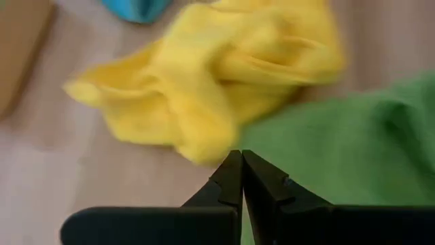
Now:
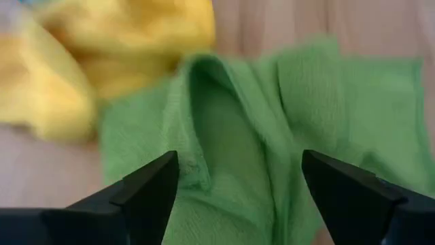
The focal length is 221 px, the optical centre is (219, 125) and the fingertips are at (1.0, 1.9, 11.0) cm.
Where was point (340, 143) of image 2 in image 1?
out of view
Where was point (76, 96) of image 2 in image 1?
[221, 122]
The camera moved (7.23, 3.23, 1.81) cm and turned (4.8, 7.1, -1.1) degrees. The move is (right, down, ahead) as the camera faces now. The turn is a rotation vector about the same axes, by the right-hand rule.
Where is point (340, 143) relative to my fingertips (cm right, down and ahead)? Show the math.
Match in image 1: out of view, so can't triangulate
Depth ~ 13.1 cm
Right of the camera = (x - centre x) * depth / focal length = (340 - 219) * 13.1 / 221 = 7.2 cm
Down from the camera = (y - centre y) * depth / focal length = (143 - 125) * 13.1 / 221 = 1.1 cm
Offset = (right, down, depth) - fingertips = (7.2, 1.1, 13.1) - (1.0, 1.9, 11.0) = (6.2, -0.8, 2.1) cm
Is that point where the fingertips would close? no
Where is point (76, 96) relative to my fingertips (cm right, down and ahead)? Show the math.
Match in image 1: (221, 122)
Lens distortion: small
Corrected for the turn = (221, 122) rotated by (-4.8, -7.1, 1.1) degrees = (193, 140)
Disparity in x = 193 - 76 = 117 px
Pixels from centre = 193 - 219 = -26 px
Depth = (focal length * move right - pixels from centre * move ahead) / disparity = (221 * 7.23 - (-26) * 1.81) / 117 = (1597.83 - (-47.06)) / 117 = 1644.89 / 117 = 14.1 cm
Right of the camera = (x - centre x) * depth / focal length = (76 - 219) * 14.1 / 221 = -9.1 cm
Down from the camera = (y - centre y) * depth / focal length = (96 - 125) * 14.1 / 221 = -1.9 cm
Offset = (right, down, depth) - fingertips = (-9.1, -1.9, 14.1) - (1.0, 1.9, 11.0) = (-10.1, -3.8, 3.1) cm
Is that point where the fingertips would close? no
